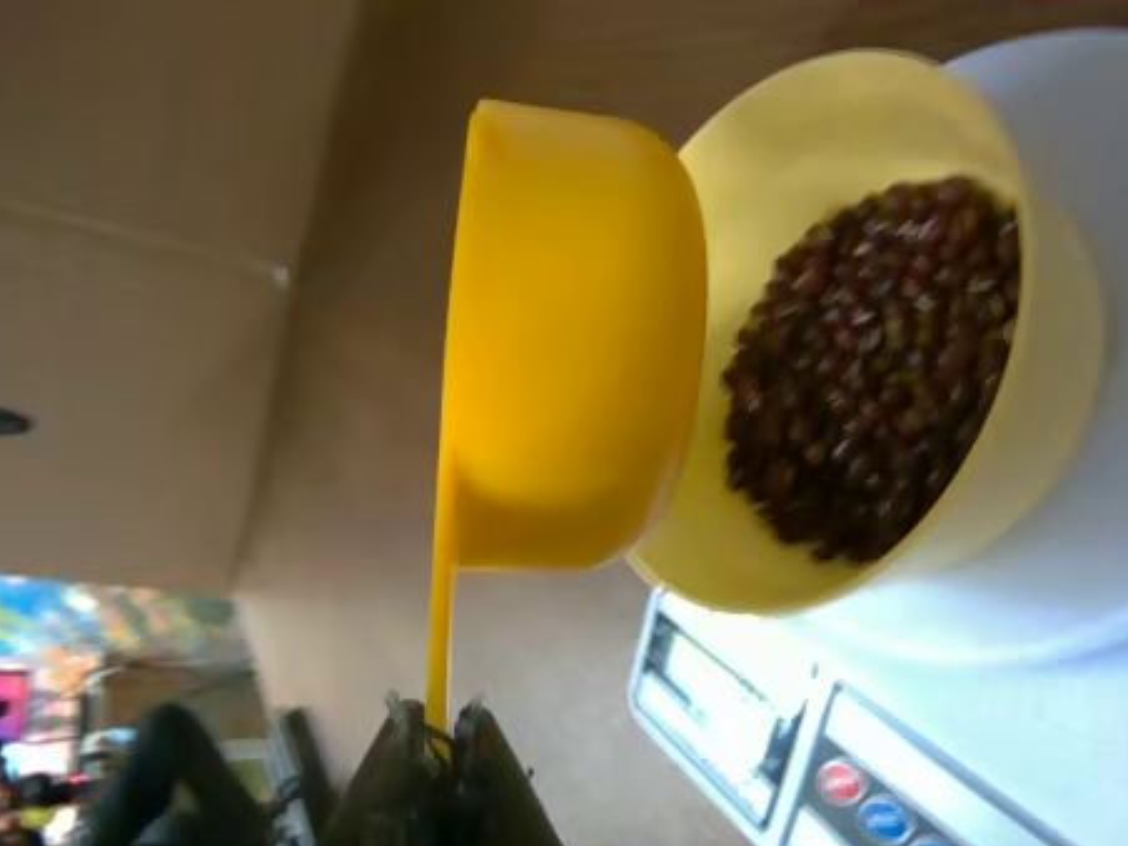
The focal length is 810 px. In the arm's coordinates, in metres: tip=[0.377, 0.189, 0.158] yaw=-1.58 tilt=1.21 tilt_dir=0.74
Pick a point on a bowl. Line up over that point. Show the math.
Bowl: pixel (862, 121)
Where the gripper would land: (1091, 739)
Error right in the image ≈ 0.005 m (measured parallel to the ground, though from here the point appears left of the landing spot)
Error up in the image ≈ 0.127 m
Image right, in the arm's axes = (cos(yaw), sin(yaw)) = (cos(-1.58), sin(-1.58)) = (-0.009, -1.000)
Image up, in the arm's axes = (-sin(yaw), cos(yaw)) = (1.000, -0.009)
Move = error right * image right + error up * image up = 0.005 * (-0.009, -1.000) + 0.127 * (1.000, -0.009) = (0.127, -0.006) m
New position = tip + move = (0.377, 0.189) + (0.127, -0.006) = (0.504, 0.183) m
Distance to move = sqrt(0.127^2 + (-0.006)^2) = 0.127 m
Lined up before the move (within 0.02 m)? 0.127 >= 0.02, so no
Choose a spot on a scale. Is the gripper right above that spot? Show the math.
Scale: pixel (967, 734)
Where the gripper would land: (1091, 739)
Error right in the image ≈ -0.025 m
Error up in the image ≈ 0.000 m
Image right, in the arm's axes = (cos(yaw), sin(yaw)) = (cos(-1.58), sin(-1.58)) = (-0.009, -1.000)
Image up, in the arm's axes = (-sin(yaw), cos(yaw)) = (1.000, -0.009)
Move = error right * image right + error up * image up = -0.025 * (-0.009, -1.000) + 0.000 * (1.000, -0.009) = (0.000, 0.025) m
New position = tip + move = (0.377, 0.189) + (0.000, 0.025) = (0.377, 0.214) m
Distance to move = sqrt(0.000^2 + 0.025^2) = 0.025 m
Lined up (within 0.02 m)? 0.025 >= 0.02, so no
